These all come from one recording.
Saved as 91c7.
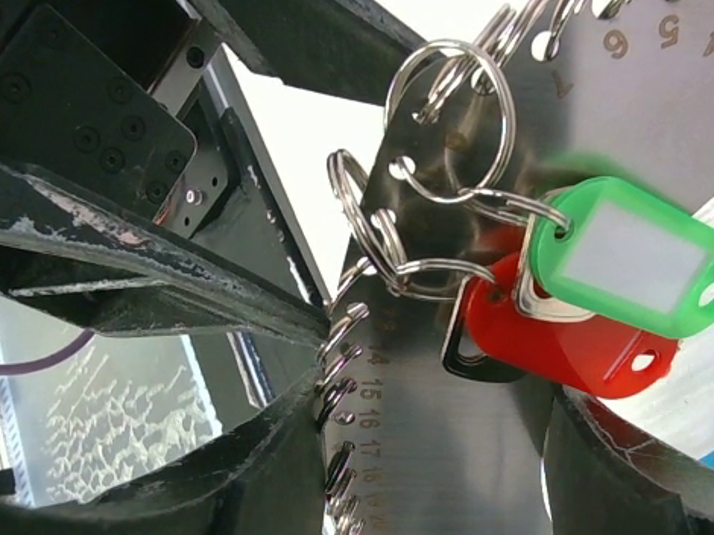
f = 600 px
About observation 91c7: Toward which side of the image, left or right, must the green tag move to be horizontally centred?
left
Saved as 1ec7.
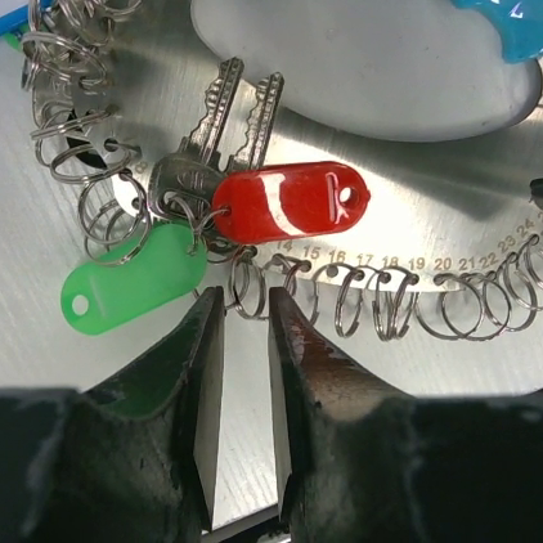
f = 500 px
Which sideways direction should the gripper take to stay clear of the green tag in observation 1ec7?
right
